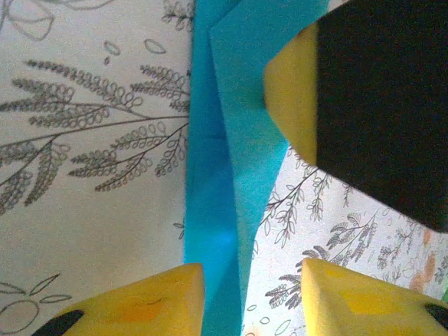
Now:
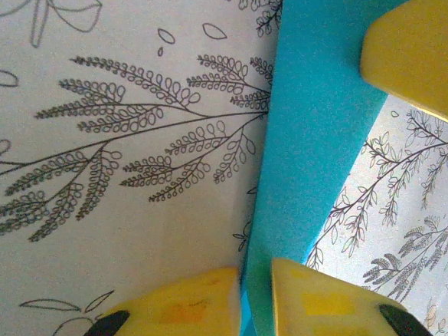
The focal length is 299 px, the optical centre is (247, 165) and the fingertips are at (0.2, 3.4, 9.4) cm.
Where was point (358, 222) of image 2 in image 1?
[288, 217]
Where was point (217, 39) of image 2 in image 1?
[158, 53]
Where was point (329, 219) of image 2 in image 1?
[263, 212]
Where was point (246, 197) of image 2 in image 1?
[185, 190]
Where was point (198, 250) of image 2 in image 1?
[141, 237]
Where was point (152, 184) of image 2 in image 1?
[98, 175]
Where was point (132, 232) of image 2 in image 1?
[78, 219]
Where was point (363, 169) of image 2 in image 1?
[290, 170]
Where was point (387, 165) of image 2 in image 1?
[311, 167]
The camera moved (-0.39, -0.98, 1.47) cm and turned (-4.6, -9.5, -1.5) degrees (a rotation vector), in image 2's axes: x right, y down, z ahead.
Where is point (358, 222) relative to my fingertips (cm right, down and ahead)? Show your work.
Match in image 1: (288, 217)
Lens distortion: small
With the camera's turn undone = (288, 217) rotated by (4.6, 9.5, 1.5) degrees = (338, 196)
Shift in y = 196 - 222 = -26 px
Pixels from centre = 196 - 165 = 31 px
Depth = (focal length * move down - pixels from centre * move ahead) / shift = (299 * (-0.98) - 31 * 1.47) / (-26) = (-293.02 - 45.57) / (-26) = -338.59 / (-26) = 13.0 cm
Right of the camera = (x - centre x) * depth / focal length = (358 - 247) * 13.0 / 299 = 4.8 cm
Down from the camera = (y - centre y) * depth / focal length = (222 - 165) * 13.0 / 299 = 2.5 cm
From the fingertips = (right, down, depth) - fingertips = (4.8, 2.5, 13.0) - (0.2, 3.4, 9.4) = (4.6, -0.9, 3.6) cm
Would closing now pinch that exact spot? no
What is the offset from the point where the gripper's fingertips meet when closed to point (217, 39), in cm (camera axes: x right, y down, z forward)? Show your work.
Match in image 1: (158, 53)
Lens distortion: small
With the camera's turn undone = (158, 53) rotated by (4.6, 9.5, 1.5) degrees = (211, 27)
Shift in y = 27 - 39 = -12 px
Pixels from centre = 27 - 165 = -138 px
Depth = (focal length * move down - pixels from centre * move ahead) / shift = (299 * (-0.98) - (-138) * 1.47) / (-12) = (-293.02 - (-202.86)) / (-12) = -90.16 / (-12) = 7.5 cm
Right of the camera = (x - centre x) * depth / focal length = (217 - 247) * 7.5 / 299 = -0.8 cm
Down from the camera = (y - centre y) * depth / focal length = (39 - 165) * 7.5 / 299 = -3.2 cm
From the fingertips = (right, down, depth) - fingertips = (-0.8, -3.2, 7.5) - (0.2, 3.4, 9.4) = (-1.0, -6.6, -1.9) cm
Would closing now pinch that exact spot? no
